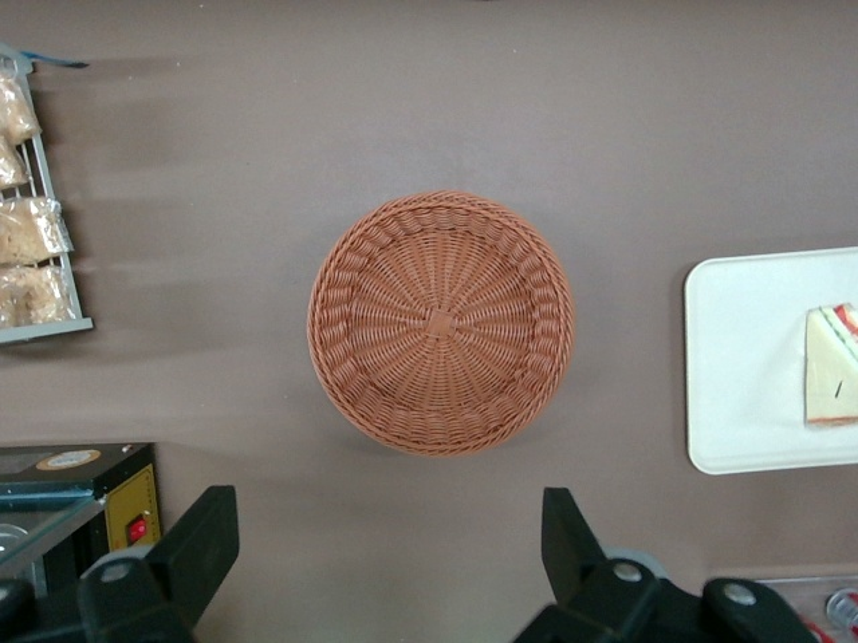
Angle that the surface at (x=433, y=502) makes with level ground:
0 degrees
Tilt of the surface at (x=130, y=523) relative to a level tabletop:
89 degrees
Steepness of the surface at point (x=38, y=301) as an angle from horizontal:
9 degrees
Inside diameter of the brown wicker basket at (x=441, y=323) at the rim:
27 centimetres
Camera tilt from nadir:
6 degrees
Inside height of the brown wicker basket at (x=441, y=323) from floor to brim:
4 centimetres
